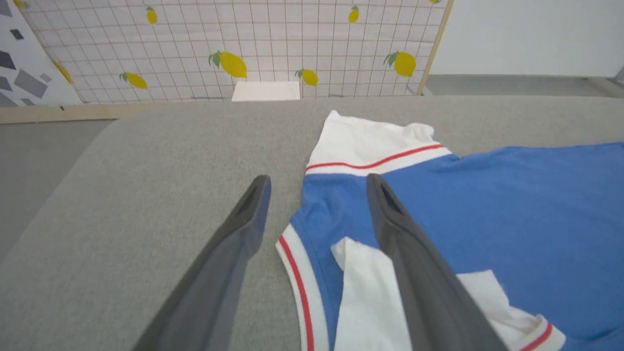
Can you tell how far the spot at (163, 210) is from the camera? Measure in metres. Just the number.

0.231

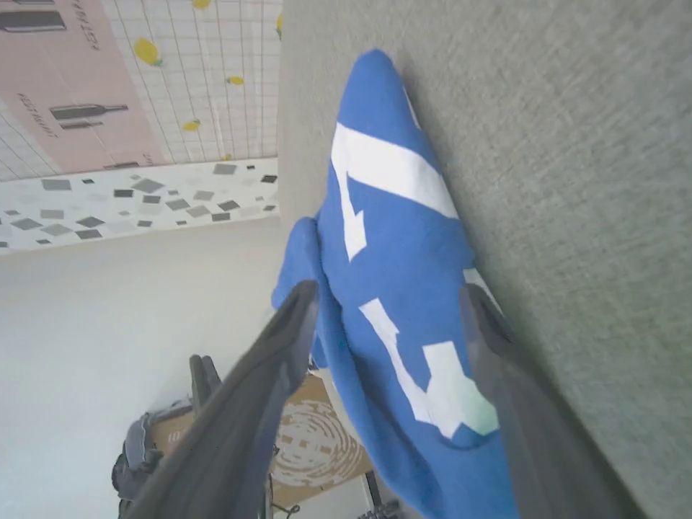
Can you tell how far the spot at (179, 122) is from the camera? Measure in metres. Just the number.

1.032

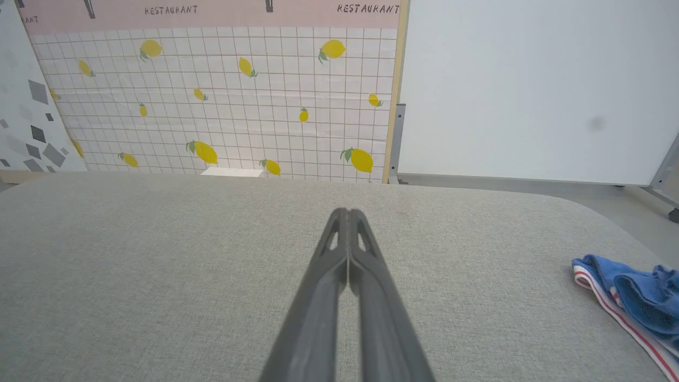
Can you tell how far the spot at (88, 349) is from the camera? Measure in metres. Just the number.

0.180

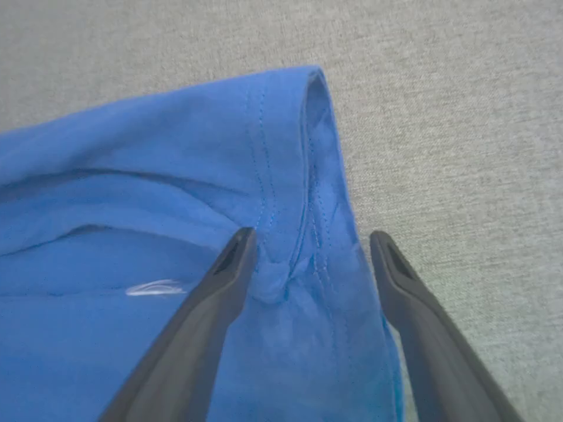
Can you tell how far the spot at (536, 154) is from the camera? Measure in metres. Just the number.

0.100

